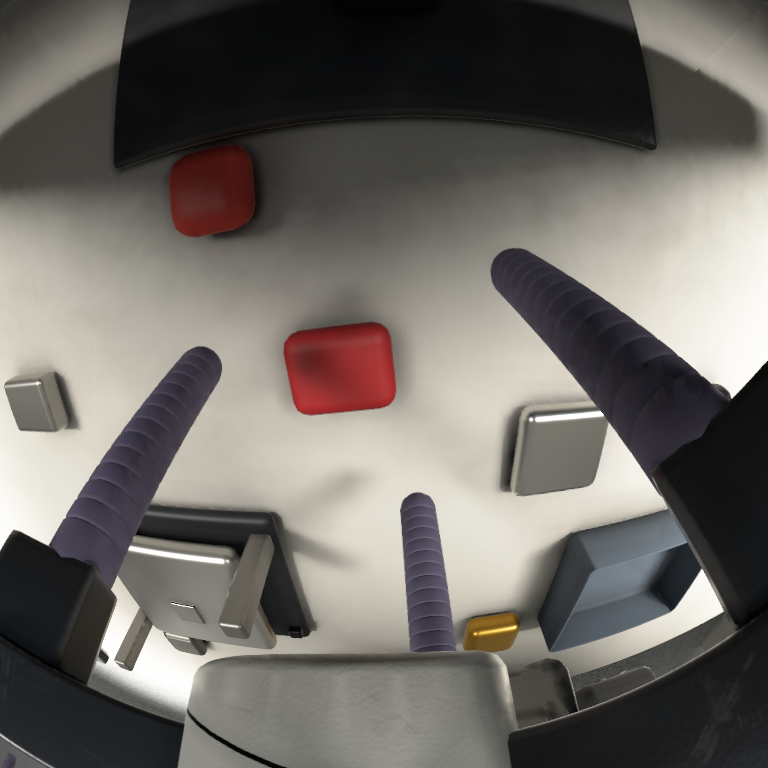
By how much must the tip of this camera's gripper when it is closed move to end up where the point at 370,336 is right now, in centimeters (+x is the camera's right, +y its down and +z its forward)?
(-0.3, -2.4, 3.2)

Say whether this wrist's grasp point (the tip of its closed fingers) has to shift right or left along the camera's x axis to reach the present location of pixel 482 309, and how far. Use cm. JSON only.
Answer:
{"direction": "right", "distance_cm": 5.6}

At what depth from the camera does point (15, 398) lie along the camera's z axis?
18.2cm

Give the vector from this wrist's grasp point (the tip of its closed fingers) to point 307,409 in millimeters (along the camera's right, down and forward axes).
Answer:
(-36, 11, 44)

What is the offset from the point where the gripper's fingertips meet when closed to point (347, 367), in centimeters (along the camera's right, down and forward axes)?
(-1.4, -1.0, 3.6)

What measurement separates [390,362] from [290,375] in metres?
0.050

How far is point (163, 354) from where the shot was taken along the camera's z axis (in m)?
0.195

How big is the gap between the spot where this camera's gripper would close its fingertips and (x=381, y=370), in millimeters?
38

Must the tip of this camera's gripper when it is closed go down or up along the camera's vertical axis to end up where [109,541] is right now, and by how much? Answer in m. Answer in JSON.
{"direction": "down", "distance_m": 0.031}

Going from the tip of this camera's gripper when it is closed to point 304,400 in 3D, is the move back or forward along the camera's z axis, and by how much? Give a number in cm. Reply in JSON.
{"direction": "forward", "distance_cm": 4.2}

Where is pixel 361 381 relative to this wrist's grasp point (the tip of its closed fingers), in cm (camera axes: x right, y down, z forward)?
(-0.8, -0.3, 3.8)

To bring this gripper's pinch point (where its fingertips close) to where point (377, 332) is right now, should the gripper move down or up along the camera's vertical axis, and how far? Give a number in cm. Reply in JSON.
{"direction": "up", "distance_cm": 2.6}

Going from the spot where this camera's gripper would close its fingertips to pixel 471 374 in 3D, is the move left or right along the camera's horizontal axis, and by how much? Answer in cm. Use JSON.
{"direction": "right", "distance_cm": 5.2}

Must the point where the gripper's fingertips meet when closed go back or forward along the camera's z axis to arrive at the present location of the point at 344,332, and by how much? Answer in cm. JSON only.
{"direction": "forward", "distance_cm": 3.3}

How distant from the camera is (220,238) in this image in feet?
0.565

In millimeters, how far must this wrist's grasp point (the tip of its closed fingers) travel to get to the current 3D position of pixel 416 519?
61

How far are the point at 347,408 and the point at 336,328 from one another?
0.041 metres

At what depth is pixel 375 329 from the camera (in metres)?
0.174

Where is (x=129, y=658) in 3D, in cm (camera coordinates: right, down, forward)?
(-23.0, 24.8, 21.0)

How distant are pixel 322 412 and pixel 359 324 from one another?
0.160 ft
